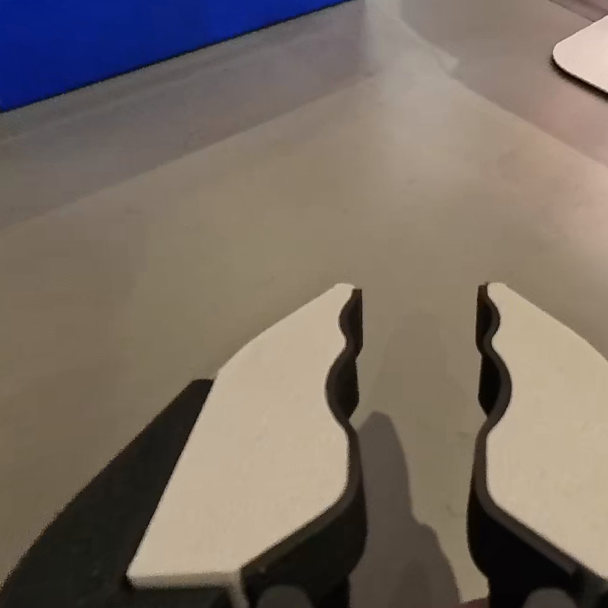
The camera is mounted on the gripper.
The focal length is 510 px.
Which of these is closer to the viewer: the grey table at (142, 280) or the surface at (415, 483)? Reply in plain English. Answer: For the grey table at (142, 280) versus the surface at (415, 483), closer to the camera is the surface at (415, 483).
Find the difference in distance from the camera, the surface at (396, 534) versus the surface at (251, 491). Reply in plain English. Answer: Compared with the surface at (251, 491), the surface at (396, 534) is farther from the lens by 91 mm.
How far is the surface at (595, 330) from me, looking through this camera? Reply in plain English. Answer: The range from the camera to the surface at (595, 330) is 202 mm.
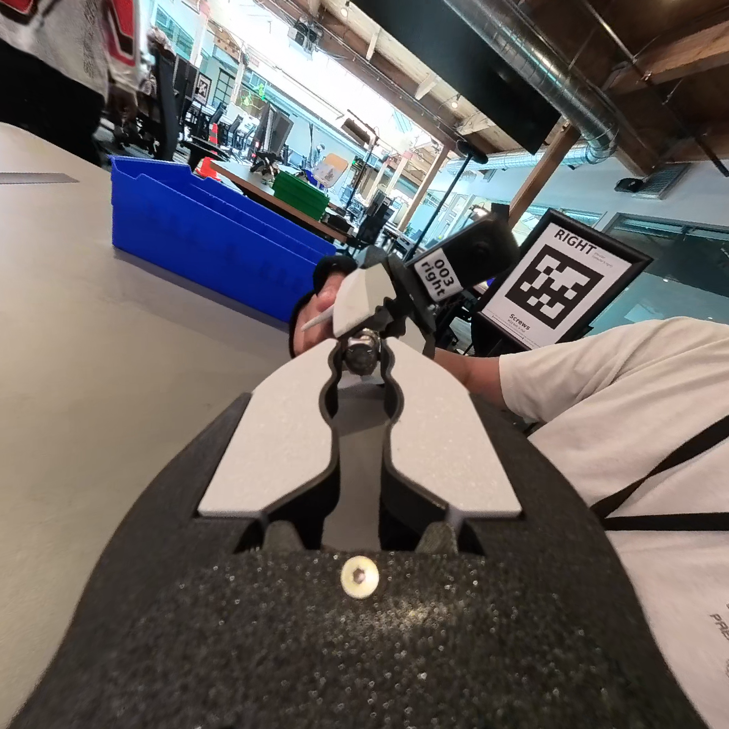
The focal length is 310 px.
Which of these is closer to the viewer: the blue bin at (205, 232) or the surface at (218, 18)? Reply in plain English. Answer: For the blue bin at (205, 232) versus the surface at (218, 18), closer to the camera is the blue bin at (205, 232).
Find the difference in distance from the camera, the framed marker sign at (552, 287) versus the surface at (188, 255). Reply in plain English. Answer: Compared with the surface at (188, 255), the framed marker sign at (552, 287) is farther from the lens by 352 mm.
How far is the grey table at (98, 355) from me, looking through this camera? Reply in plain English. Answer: The range from the camera to the grey table at (98, 355) is 247 mm.
